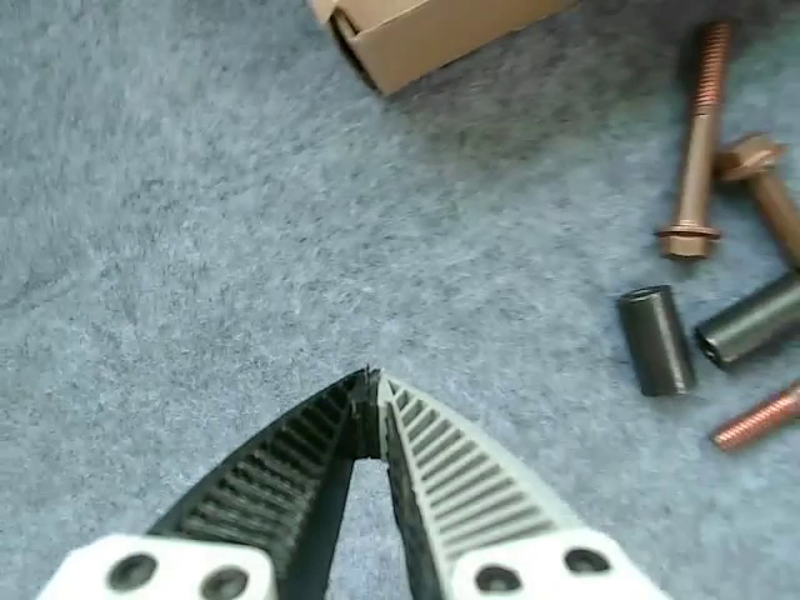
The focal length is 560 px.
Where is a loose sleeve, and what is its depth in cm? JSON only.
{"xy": [658, 339], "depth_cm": 17.9}
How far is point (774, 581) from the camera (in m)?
0.196
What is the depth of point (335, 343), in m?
0.210
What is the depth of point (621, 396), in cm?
19.8
